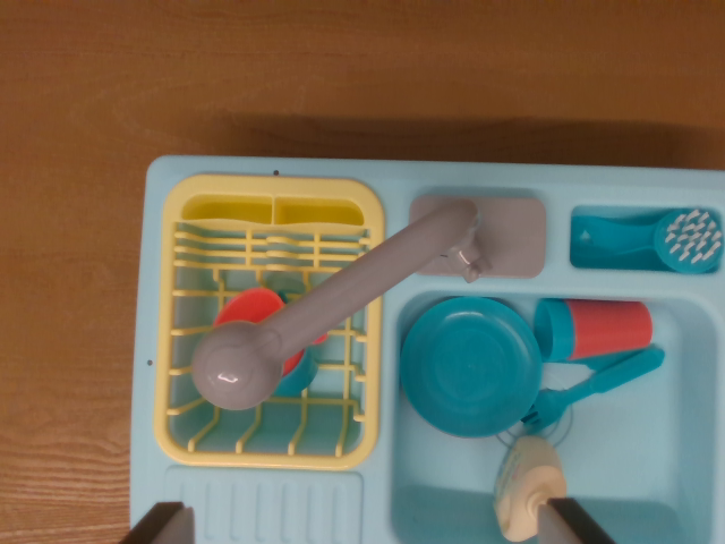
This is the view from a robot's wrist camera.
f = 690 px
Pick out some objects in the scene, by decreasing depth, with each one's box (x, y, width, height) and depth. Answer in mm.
1. teal toy fork: [521, 348, 144, 86], 490 mm
2. blue toy sink: [130, 158, 595, 386], 489 mm
3. yellow dish rack: [154, 175, 230, 295], 479 mm
4. red and teal cup: [535, 299, 117, 63], 454 mm
5. red and teal cup: [214, 287, 103, 110], 442 mm
6. teal scrub brush: [571, 209, 153, 65], 423 mm
7. cream plastic bottle: [494, 436, 72, 106], 418 mm
8. gray toy faucet: [193, 199, 293, 211], 242 mm

